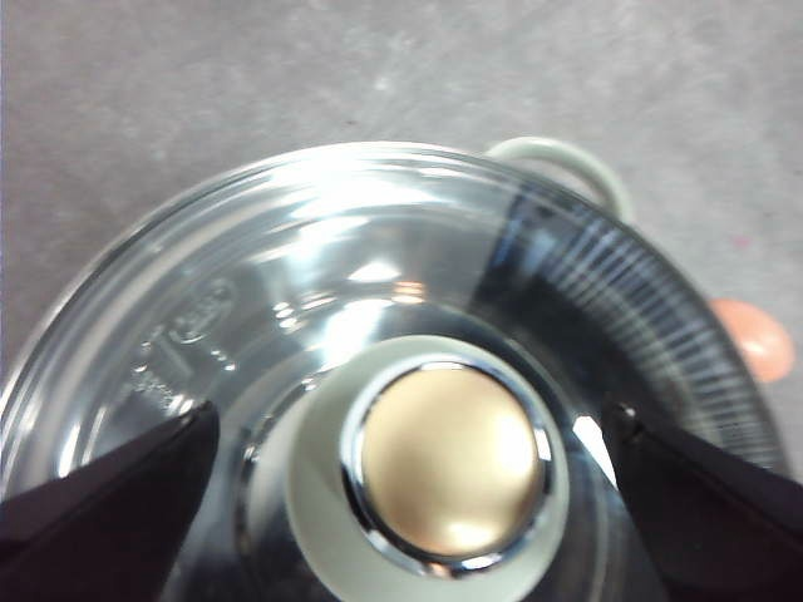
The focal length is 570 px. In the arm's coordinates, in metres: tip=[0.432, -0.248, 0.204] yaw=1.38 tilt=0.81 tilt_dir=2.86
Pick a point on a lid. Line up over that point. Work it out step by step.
Lid: pixel (305, 257)
Spot straight below the gripper: (410, 416)
Error right in the image: about -0.034 m
Error up in the image: about 0.074 m
Image right, in the arm's axes = (cos(yaw), sin(yaw)) = (cos(1.38), sin(1.38)) = (0.190, 0.982)
Image up, in the arm's axes = (-sin(yaw), cos(yaw)) = (-0.982, 0.190)
Move = error right * image right + error up * image up = -0.034 * (0.190, 0.982) + 0.074 * (-0.982, 0.190) = (-0.079, -0.019) m
Target = tip + move = (0.432, -0.248) + (-0.079, -0.019) = (0.353, -0.267) m
Distance to move = sqrt((-0.079)^2 + (-0.019)^2) = 0.081 m
Already lined up (within 0.02 m)? 0.081 >= 0.02, so no
